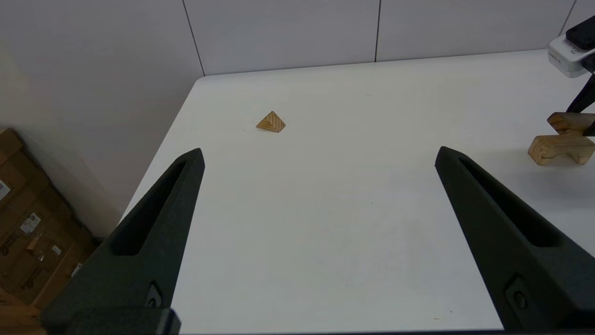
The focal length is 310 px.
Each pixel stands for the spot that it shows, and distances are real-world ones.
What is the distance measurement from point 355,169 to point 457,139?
17.6cm

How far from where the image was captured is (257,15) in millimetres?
652

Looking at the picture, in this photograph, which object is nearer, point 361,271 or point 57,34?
point 361,271

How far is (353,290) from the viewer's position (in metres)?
0.301

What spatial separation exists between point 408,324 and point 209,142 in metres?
0.391

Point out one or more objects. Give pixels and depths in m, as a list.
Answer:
- slab (570, 122): 0.369 m
- table (271, 122): 0.528 m

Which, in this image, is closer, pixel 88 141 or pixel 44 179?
pixel 88 141

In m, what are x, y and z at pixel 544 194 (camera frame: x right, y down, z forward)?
(0.306, 0.034, 0.375)

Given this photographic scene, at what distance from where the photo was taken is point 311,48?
69.8 centimetres

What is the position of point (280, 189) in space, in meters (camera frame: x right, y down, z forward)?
(-0.023, 0.030, 0.418)

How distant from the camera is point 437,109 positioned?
540mm

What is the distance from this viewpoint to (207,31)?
0.672 meters

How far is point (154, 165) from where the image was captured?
0.476 m

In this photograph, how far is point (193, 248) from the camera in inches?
13.96

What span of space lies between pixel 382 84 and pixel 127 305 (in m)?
0.636

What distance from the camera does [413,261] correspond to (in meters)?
0.320

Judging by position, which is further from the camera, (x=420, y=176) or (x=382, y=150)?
(x=382, y=150)

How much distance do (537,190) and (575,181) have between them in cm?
5.8
